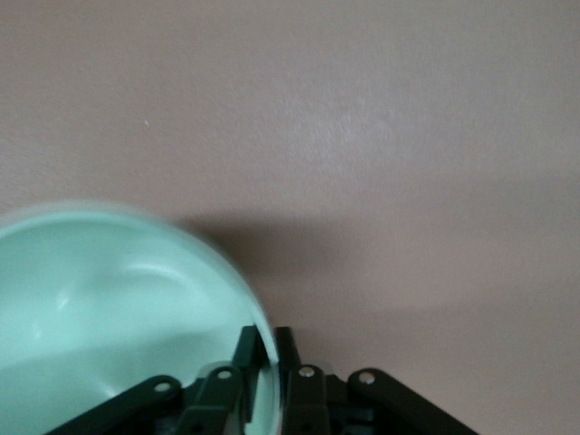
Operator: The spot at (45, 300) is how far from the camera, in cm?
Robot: 16.0
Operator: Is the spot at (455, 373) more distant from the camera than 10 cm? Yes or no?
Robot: yes
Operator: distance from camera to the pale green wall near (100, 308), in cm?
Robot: 16.7
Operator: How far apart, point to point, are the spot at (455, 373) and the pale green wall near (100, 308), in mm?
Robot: 180
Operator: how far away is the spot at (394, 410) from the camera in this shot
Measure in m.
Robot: 0.096
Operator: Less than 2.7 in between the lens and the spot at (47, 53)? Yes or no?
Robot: no
